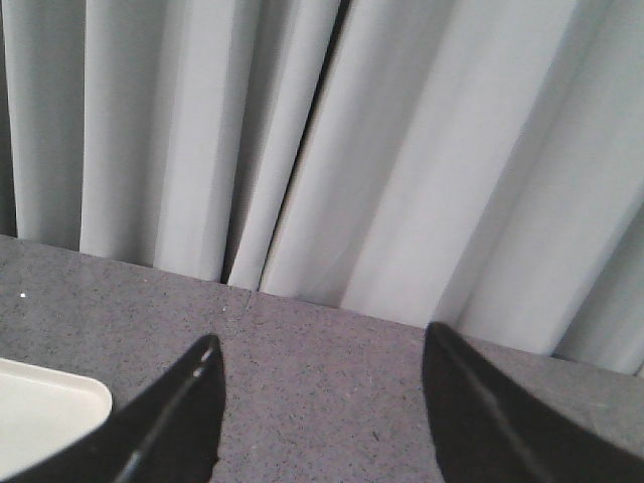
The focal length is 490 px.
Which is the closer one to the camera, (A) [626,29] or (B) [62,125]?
(A) [626,29]

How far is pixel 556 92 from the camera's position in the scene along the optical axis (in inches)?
21.36

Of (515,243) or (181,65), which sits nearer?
(181,65)

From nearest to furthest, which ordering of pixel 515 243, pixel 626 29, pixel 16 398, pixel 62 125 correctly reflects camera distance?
1. pixel 16 398
2. pixel 626 29
3. pixel 62 125
4. pixel 515 243

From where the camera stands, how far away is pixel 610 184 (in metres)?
0.580

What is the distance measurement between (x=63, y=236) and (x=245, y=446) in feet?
1.326

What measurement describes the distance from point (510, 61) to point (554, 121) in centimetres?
10.6

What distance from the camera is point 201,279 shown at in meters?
0.655

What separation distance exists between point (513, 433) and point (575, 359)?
0.742 m

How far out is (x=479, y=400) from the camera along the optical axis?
81mm

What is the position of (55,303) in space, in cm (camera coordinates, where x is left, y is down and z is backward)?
(29.5, 8.2, -56.1)

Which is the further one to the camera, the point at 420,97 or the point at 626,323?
the point at 626,323

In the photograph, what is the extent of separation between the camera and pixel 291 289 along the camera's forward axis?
2.169 ft

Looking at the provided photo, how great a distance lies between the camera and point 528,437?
70mm

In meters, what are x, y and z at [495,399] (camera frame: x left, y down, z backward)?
(-0.029, 0.027, -0.081)

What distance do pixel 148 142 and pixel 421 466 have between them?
18.61 inches

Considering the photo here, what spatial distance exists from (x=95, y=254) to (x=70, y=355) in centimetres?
18.4

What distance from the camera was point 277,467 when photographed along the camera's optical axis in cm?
44.7

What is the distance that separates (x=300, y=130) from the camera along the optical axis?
1.811 ft

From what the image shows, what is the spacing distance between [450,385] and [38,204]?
2.206 ft

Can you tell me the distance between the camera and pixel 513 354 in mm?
667

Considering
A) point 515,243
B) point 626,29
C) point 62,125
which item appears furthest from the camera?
point 515,243

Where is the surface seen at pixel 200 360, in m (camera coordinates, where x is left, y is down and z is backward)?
(0.023, 0.026, -0.098)
